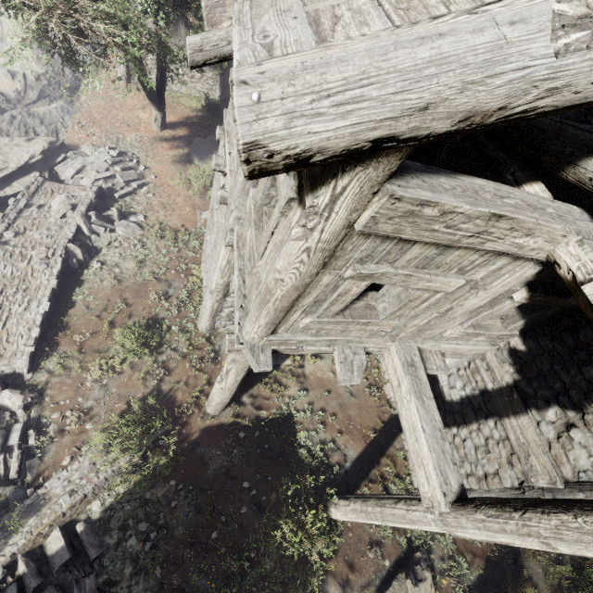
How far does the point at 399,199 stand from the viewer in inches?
78.9

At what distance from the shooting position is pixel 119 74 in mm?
16031

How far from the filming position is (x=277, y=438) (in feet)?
23.9

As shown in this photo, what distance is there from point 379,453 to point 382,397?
1423mm

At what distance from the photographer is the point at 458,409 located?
623 centimetres

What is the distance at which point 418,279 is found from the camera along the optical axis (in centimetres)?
305

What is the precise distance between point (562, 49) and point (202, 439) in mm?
8028

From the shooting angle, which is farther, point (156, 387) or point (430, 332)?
point (156, 387)

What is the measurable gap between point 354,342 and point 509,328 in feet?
8.34

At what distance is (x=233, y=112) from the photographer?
146 centimetres

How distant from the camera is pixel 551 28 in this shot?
52.1 inches

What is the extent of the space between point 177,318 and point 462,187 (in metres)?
8.26

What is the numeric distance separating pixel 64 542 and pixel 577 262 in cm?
903

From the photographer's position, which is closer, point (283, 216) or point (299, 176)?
point (299, 176)

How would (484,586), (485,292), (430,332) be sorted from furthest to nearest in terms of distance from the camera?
(484,586), (430,332), (485,292)

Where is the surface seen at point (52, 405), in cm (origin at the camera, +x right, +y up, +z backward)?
(-582, -259, -707)

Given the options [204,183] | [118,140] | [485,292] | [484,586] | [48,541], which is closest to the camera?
[485,292]

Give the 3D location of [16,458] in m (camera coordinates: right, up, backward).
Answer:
(-5.87, -3.39, -6.21)

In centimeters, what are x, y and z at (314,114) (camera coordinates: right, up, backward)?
(9, 89, -145)

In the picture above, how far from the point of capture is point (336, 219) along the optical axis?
86.1 inches

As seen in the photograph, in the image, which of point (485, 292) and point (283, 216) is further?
point (485, 292)

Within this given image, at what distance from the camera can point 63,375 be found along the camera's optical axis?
7492mm

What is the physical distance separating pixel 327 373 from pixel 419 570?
4.47 metres
